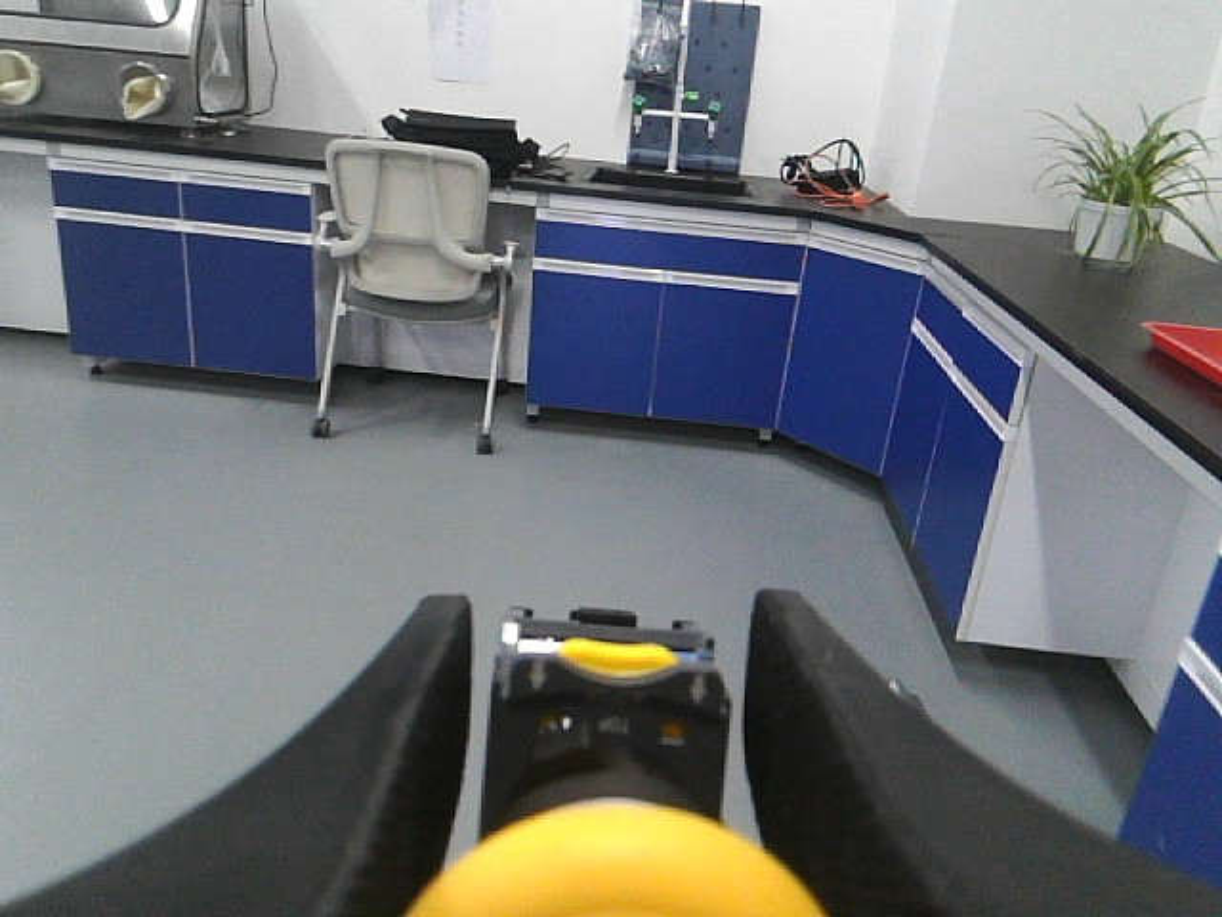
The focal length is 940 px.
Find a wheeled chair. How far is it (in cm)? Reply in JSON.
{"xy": [407, 211], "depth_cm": 258.7}
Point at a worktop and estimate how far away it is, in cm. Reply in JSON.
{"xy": [1070, 287], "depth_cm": 192.1}
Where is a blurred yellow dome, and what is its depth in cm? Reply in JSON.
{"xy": [611, 870], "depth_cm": 7.5}
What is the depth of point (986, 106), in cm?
259.3
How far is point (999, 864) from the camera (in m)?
0.064
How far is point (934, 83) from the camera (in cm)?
261.7
